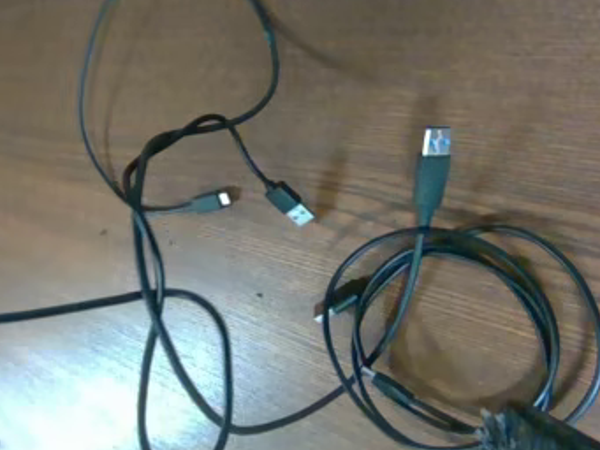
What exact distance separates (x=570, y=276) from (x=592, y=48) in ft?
0.334

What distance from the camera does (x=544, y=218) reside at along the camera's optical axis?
0.279 metres

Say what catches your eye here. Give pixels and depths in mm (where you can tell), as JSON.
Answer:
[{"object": "cables", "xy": [160, 146]}, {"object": "silvery plug", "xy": [433, 146], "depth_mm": 288}, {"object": "smaller dark plug", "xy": [291, 208], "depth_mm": 348}, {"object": "small round coil", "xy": [592, 338], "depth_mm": 268}]

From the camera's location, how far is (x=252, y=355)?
366 millimetres

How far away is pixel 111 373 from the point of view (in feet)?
1.441

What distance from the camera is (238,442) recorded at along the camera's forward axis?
0.371 meters

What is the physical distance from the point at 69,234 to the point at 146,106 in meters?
0.138

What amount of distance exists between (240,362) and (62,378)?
7.89 inches

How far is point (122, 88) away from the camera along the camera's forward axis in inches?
17.22

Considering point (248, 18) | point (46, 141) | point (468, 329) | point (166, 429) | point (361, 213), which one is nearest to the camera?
point (468, 329)

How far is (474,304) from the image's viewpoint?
29.4 centimetres

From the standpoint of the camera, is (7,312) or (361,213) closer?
(361,213)

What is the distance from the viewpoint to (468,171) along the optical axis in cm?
29.7

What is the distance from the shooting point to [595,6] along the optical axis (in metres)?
0.269

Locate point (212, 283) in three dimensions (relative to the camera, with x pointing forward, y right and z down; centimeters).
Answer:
(38.5, -6.0, 4.0)

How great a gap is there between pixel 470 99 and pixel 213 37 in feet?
0.599

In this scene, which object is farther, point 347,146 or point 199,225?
point 199,225

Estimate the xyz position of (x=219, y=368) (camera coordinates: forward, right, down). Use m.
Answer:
(0.380, -0.055, 0.096)
